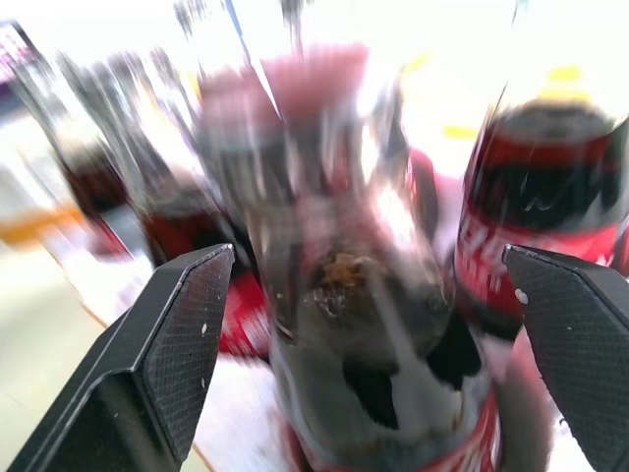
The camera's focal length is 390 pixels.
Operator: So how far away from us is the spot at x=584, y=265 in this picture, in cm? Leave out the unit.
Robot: 7.7
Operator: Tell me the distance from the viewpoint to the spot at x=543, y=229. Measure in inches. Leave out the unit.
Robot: 5.0
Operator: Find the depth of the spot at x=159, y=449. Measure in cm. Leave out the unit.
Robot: 6.3
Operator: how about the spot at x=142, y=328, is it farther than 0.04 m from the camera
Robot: Yes.
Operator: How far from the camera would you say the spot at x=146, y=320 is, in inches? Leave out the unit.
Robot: 2.5
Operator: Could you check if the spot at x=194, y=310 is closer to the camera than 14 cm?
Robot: Yes.
